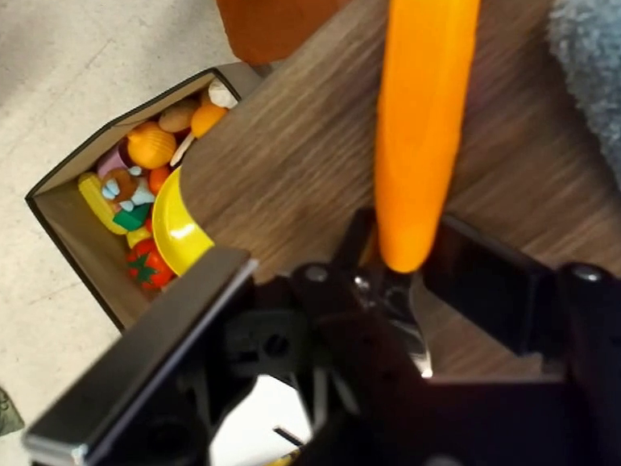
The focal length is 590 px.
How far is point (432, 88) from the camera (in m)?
0.14
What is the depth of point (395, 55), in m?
0.14
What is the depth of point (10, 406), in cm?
102.7
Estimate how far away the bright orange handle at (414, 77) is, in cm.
13.6
